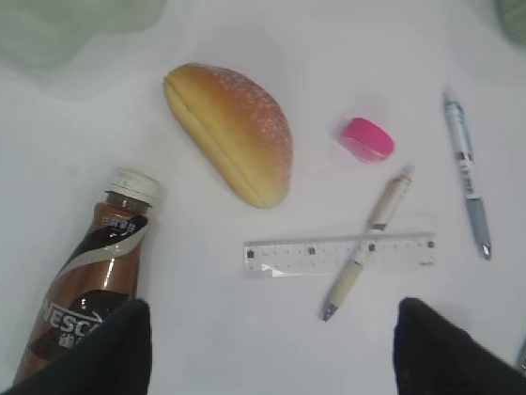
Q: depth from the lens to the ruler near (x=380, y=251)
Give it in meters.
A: 0.388 meters.
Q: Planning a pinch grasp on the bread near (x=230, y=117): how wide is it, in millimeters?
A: 58 millimeters.
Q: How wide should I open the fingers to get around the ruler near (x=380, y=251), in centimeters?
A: 2.6 centimeters.
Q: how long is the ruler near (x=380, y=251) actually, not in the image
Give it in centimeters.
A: 16.8 centimeters.
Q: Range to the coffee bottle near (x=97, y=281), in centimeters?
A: 29.3 centimeters.
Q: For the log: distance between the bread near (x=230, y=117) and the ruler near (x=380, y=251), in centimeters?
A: 17.6 centimeters.
